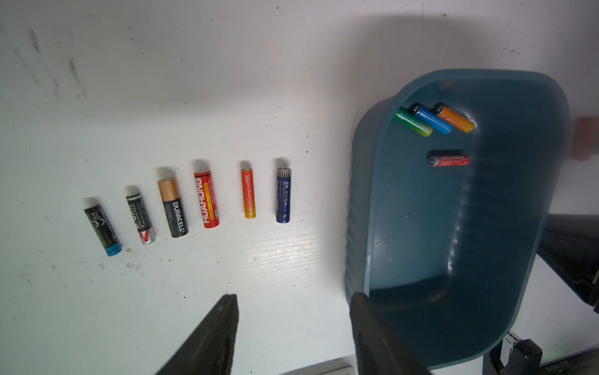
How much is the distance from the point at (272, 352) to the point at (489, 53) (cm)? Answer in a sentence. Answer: The distance separating the point at (272, 352) and the point at (489, 53) is roughly 37.6cm.
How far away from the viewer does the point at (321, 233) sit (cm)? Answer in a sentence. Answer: Relative to the camera, the point at (321, 233) sits at a depth of 21.9cm.
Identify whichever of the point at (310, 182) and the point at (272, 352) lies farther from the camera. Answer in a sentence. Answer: When the point at (310, 182) and the point at (272, 352) are compared by camera distance, the farther is the point at (272, 352).
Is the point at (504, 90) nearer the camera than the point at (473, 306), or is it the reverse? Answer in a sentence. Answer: Looking at the point at (504, 90) and the point at (473, 306), what sits nearer the lens is the point at (504, 90).
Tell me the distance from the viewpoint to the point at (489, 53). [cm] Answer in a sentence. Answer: The distance from the camera to the point at (489, 53) is 20.4cm.
